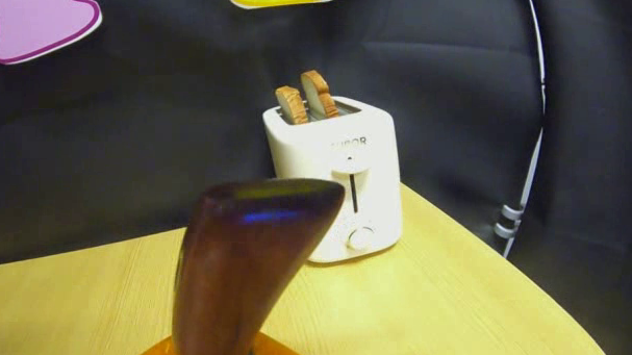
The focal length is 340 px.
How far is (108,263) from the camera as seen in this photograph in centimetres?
42.1

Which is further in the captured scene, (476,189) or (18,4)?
(476,189)

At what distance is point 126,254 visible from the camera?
447mm

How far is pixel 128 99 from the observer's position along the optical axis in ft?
1.23

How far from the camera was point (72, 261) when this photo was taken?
42.6 cm

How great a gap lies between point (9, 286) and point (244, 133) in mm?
497

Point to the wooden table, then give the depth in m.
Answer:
[455,329], 0.252 m

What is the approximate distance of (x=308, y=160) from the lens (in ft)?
1.07

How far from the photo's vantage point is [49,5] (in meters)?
0.25

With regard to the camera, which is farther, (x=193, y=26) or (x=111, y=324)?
(x=193, y=26)

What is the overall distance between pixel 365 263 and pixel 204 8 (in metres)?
0.40

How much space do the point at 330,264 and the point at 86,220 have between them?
0.39 m

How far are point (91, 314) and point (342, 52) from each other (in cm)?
55.0

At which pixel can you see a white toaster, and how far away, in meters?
(340, 173), 0.328 meters

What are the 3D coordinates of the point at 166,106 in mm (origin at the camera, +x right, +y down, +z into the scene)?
(-195, -112, 406)

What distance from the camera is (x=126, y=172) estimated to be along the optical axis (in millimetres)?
427

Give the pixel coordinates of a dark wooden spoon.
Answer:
[247,256]

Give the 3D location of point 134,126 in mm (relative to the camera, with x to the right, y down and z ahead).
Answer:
(-240, -83, 398)

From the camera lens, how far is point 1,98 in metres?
0.28

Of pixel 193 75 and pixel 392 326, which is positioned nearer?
pixel 392 326
